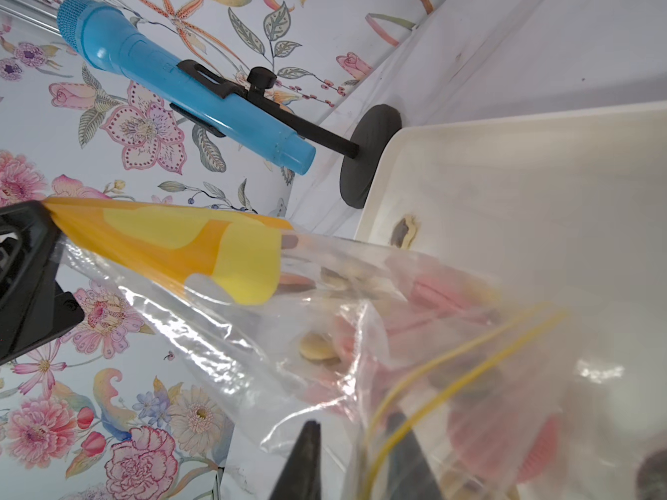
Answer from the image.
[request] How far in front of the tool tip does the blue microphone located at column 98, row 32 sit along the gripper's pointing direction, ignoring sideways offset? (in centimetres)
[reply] around 25.0 cm
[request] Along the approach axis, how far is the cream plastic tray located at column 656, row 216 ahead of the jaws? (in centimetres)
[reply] around 5.3 cm
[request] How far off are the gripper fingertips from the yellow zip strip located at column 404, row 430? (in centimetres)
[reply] around 1.8 cm
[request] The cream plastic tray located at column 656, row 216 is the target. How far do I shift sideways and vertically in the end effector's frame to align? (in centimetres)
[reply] right: 11.2 cm; up: 4.4 cm
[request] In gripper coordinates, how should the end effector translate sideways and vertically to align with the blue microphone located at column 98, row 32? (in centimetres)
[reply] left: 20.3 cm; up: 11.6 cm
